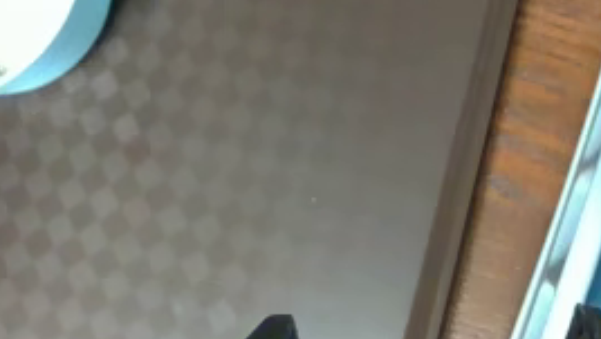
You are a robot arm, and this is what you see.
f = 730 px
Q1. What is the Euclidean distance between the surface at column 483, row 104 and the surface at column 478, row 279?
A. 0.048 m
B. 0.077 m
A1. B.

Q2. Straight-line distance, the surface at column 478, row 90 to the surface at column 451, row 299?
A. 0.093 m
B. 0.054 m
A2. A.

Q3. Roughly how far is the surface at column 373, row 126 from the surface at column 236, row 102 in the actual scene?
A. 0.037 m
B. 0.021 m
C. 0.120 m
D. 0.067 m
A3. D.

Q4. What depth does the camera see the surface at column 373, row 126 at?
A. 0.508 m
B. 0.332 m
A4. B.

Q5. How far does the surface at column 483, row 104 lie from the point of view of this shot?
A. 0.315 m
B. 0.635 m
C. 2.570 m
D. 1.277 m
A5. A.

